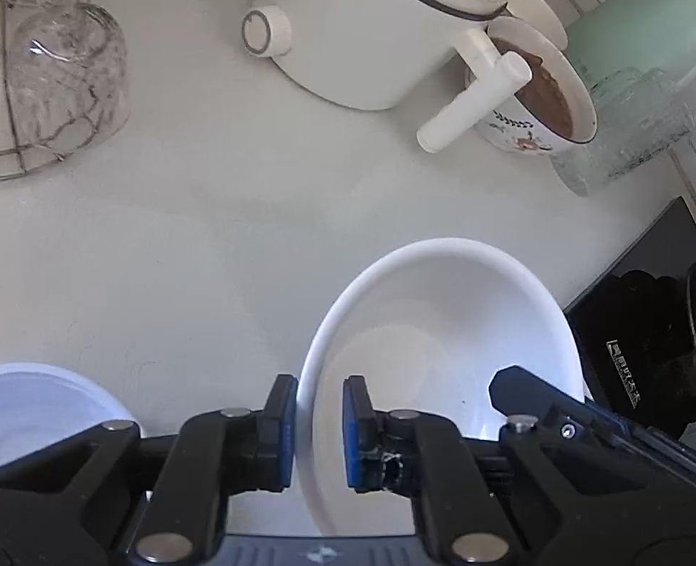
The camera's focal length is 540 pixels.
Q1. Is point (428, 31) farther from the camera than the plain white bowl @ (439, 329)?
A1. yes

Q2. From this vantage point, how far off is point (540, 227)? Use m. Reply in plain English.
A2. Measured from the camera, point (540, 227) is 0.499 meters away.

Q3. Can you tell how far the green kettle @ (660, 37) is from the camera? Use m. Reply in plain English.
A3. Looking through the camera, the green kettle @ (660, 37) is about 0.498 meters away.

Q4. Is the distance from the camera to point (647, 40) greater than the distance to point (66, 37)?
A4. yes

